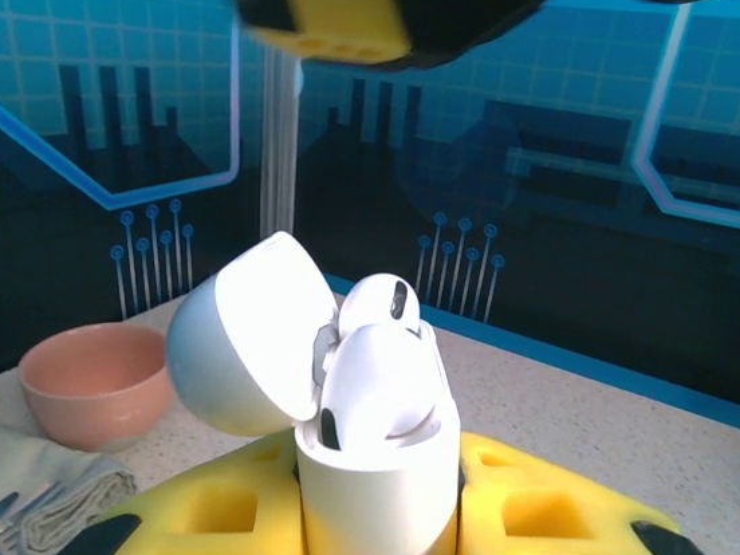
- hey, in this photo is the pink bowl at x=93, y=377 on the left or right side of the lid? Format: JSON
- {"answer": "left"}
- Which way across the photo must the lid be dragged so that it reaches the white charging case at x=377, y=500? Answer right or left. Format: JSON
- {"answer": "right"}
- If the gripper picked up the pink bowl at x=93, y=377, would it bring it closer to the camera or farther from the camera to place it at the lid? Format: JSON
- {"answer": "closer"}
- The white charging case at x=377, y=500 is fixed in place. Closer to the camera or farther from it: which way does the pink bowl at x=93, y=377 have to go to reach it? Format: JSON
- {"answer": "closer"}
